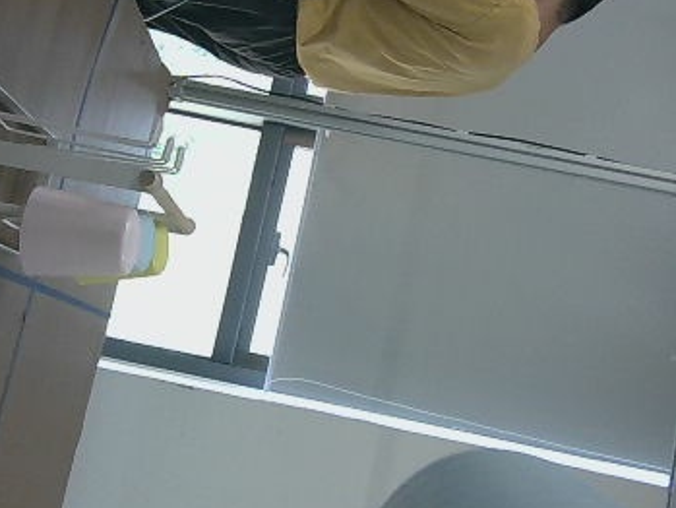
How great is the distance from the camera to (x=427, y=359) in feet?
8.47

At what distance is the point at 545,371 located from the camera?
8.496 feet

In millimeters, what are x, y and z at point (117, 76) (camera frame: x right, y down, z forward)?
(-287, -231, 1159)

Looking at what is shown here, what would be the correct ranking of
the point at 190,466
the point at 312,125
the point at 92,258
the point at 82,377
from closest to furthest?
the point at 92,258
the point at 82,377
the point at 312,125
the point at 190,466

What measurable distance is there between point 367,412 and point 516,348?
0.46 meters

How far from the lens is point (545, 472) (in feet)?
0.66

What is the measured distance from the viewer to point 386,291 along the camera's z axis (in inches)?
102.16

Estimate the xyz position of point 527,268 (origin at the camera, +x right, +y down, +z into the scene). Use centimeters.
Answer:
(54.3, 4.1, 260.4)

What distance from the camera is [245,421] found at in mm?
2481

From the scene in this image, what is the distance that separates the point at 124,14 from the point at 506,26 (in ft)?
3.15

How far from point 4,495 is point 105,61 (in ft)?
1.76

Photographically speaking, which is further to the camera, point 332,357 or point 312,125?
point 332,357

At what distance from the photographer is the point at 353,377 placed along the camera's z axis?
257.8cm

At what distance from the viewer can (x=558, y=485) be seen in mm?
189

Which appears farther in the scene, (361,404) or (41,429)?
(361,404)

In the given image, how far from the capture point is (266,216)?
2.83 m

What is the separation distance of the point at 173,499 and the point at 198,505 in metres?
0.07

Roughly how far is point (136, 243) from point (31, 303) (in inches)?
12.82

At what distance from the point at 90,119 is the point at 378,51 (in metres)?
0.94

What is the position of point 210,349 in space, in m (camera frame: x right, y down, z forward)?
(-0.398, 0.298, 2.792)

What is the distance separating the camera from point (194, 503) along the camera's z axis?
2451 mm

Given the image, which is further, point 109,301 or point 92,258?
point 109,301

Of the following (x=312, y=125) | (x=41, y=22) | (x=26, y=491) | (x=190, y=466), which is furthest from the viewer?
(x=190, y=466)
